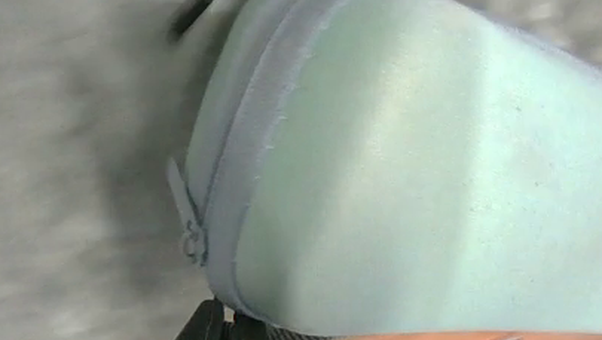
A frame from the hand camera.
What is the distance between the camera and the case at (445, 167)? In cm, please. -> 14.2 cm
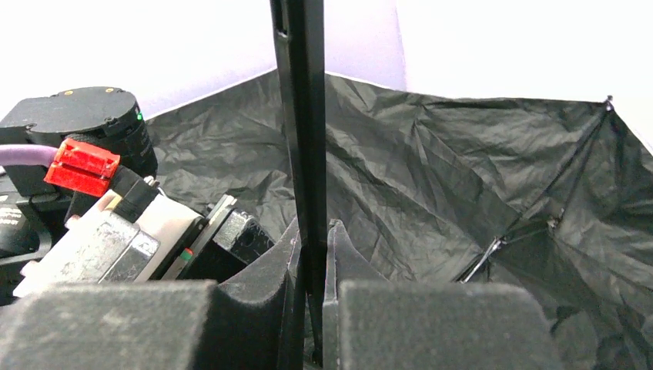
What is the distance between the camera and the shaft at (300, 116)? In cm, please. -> 7.1 cm
